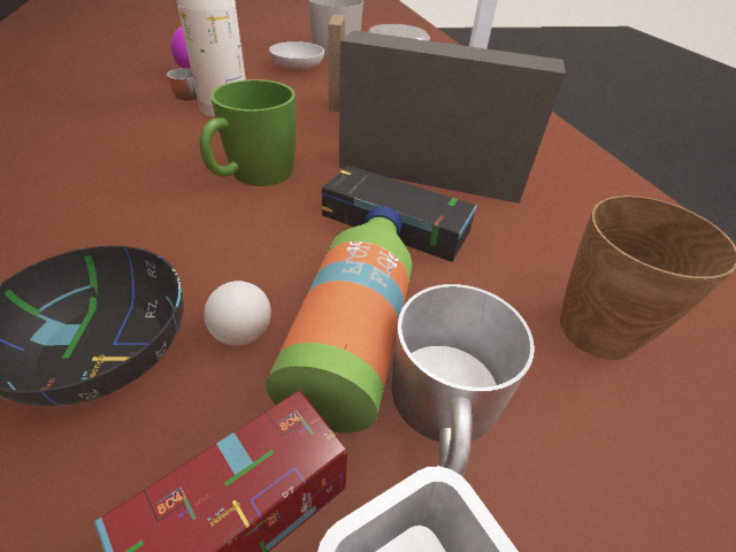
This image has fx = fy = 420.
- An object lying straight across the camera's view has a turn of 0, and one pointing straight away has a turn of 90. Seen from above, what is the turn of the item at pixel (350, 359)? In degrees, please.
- 77°.
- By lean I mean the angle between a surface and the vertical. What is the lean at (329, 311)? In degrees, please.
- 78°.
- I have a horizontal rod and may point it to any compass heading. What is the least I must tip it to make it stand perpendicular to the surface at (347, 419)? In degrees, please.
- 0°.
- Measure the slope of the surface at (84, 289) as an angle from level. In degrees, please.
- 52°.
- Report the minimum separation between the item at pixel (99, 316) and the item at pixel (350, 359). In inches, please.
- 3 inches.
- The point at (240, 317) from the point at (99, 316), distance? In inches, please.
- 4 inches.
